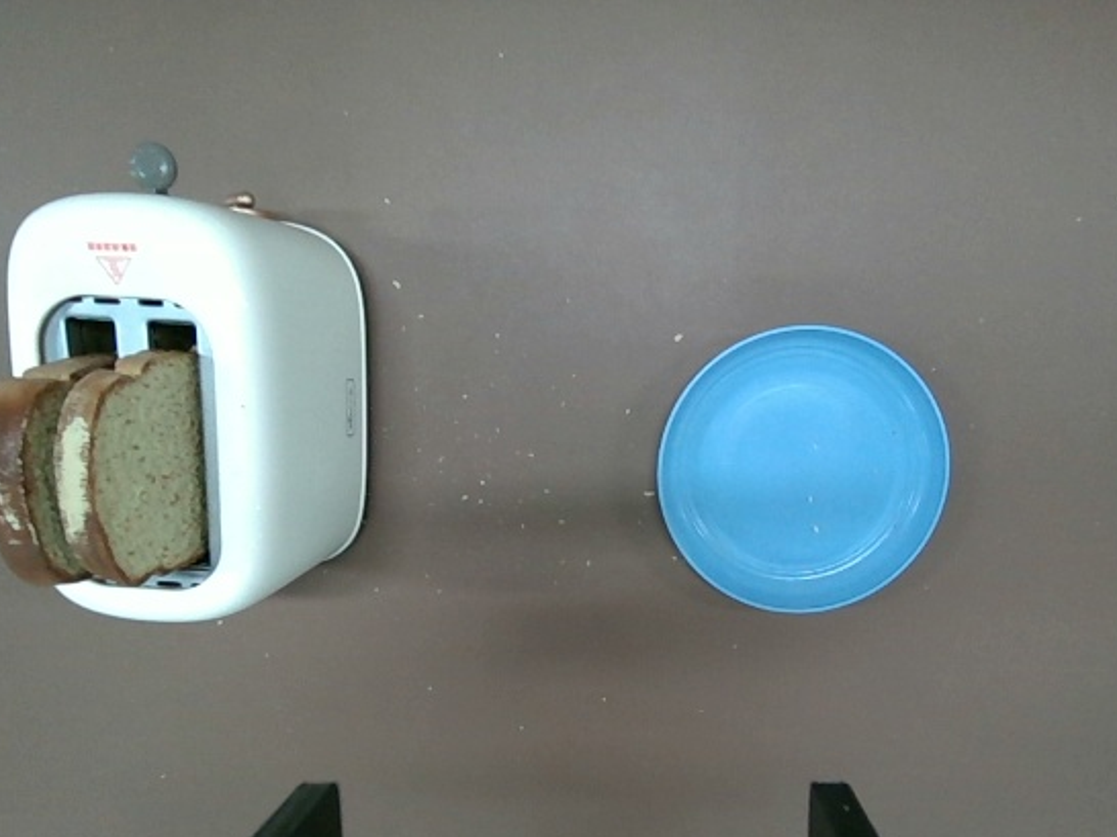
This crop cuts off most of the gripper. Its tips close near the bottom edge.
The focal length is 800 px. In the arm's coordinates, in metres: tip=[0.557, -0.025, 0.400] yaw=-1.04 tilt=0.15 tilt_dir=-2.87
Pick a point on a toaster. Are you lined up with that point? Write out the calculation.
Toaster: pixel (115, 273)
Spot straight below the gripper: (635, 454)
Offset right in the picture ≈ -0.247 m
Offset up in the picture ≈ 0.123 m
Picture right, in the arm's axes = (cos(yaw), sin(yaw)) = (cos(-1.04), sin(-1.04)) = (0.506, -0.862)
Picture up, in the arm's axes = (-sin(yaw), cos(yaw)) = (0.862, 0.506)
Move = offset right · picture right + offset up · picture up = -0.247 · (0.506, -0.862) + 0.123 · (0.862, 0.506) = (-0.019, 0.275) m
Target = tip + move = (0.557, -0.025) + (-0.019, 0.275) = (0.538, 0.250) m
Distance to move = √((-0.019)² + 0.275²) = 0.276 m
Lined up (within 0.02 m)? 0.276 ≥ 0.02, so no
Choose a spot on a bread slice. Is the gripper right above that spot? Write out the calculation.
Bread slice: pixel (127, 459)
Spot straight below the gripper: (635, 454)
Offset right in the picture ≈ -0.226 m
Offset up in the picture ≈ 0.038 m
Picture right, in the arm's axes = (cos(yaw), sin(yaw)) = (cos(-1.04), sin(-1.04)) = (0.506, -0.862)
Picture up, in the arm's axes = (-sin(yaw), cos(yaw)) = (0.862, 0.506)
Move = offset right · picture right + offset up · picture up = -0.226 · (0.506, -0.862) + 0.038 · (0.862, 0.506) = (-0.082, 0.214) m
Target = tip + move = (0.557, -0.025) + (-0.082, 0.214) = (0.475, 0.189) m
Distance to move = √((-0.082)² + 0.214²) = 0.229 m
Lined up (within 0.02 m)? 0.229 ≥ 0.02, so no
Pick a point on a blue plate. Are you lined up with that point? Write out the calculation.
Blue plate: pixel (807, 443)
Spot straight below the gripper: (635, 454)
Offset right in the picture ≈ 0.120 m
Offset up in the picture ≈ 0.006 m
Picture right, in the arm's axes = (cos(yaw), sin(yaw)) = (cos(-1.04), sin(-1.04)) = (0.506, -0.862)
Picture up, in the arm's axes = (-sin(yaw), cos(yaw)) = (0.862, 0.506)
Move = offset right · picture right + offset up · picture up = 0.120 · (0.506, -0.862) + 0.006 · (0.862, 0.506) = (0.066, -0.100) m
Target = tip + move = (0.557, -0.025) + (0.066, -0.100) = (0.623, -0.125) m
Distance to move = √(0.066² + (-0.100)²) = 0.120 m
Lined up (within 0.02 m)? 0.120 ≥ 0.02, so no
